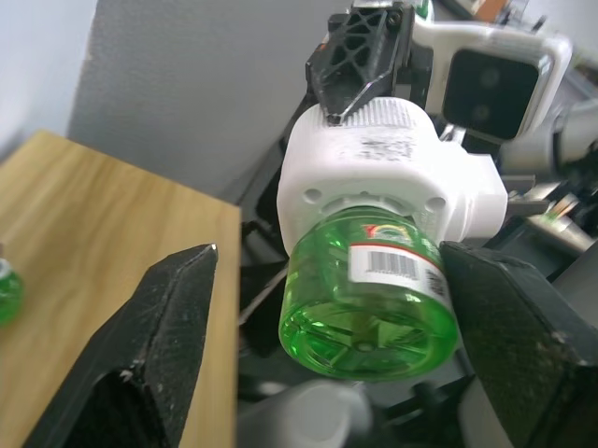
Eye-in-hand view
Could a parallel gripper set to 6.4 cm close around the green bottle near (371, 297)?
1: No
2: Yes
2

Looking at this photo, what's the depth of the green bottle near (371, 297)?
1: 8.1 cm
2: 11.9 cm
1

